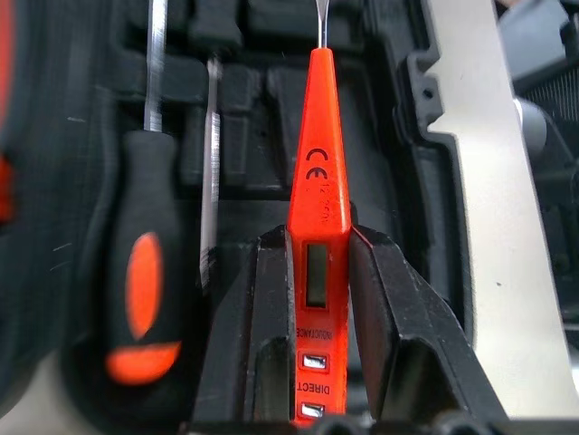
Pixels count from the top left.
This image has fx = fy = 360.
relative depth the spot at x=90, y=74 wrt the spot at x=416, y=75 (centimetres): -2.7
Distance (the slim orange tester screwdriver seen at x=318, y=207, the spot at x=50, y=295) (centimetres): 8.4
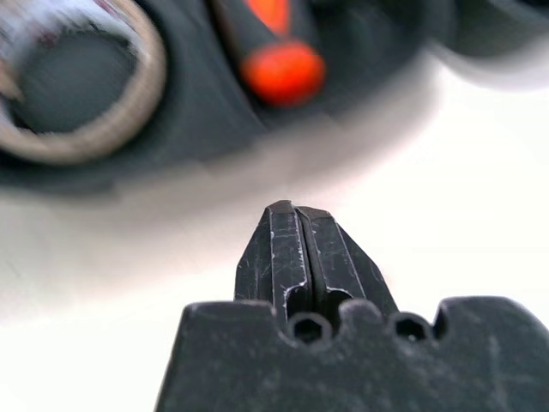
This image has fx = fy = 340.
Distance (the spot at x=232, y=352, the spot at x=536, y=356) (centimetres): 4.2
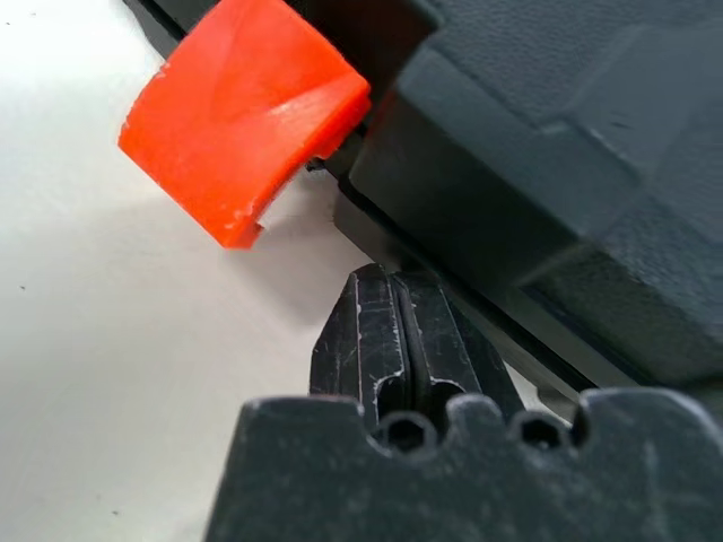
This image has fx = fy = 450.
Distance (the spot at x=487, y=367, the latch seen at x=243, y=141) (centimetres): 4.8
